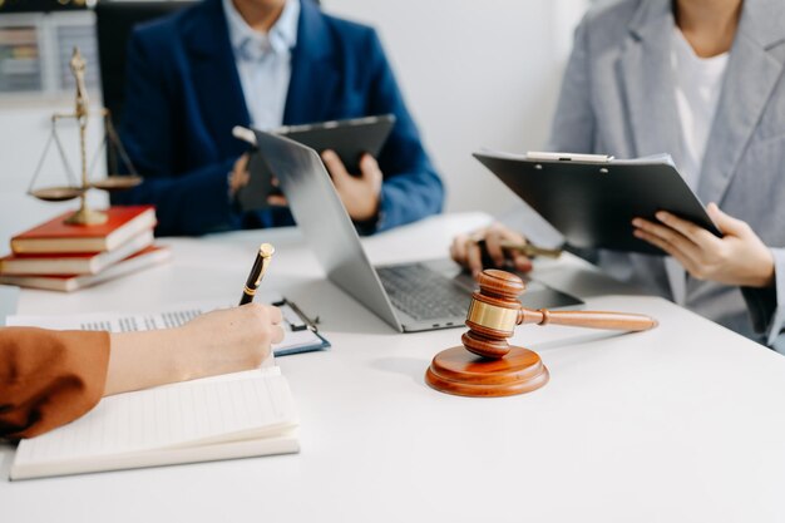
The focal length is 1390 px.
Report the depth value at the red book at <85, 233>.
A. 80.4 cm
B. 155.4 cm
B

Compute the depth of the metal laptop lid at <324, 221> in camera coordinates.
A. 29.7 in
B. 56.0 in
B

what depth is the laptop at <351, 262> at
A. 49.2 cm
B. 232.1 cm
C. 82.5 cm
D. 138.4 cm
D

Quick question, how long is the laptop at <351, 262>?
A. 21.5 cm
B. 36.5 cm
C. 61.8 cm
B

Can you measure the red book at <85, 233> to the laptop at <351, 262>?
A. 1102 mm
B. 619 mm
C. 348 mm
C

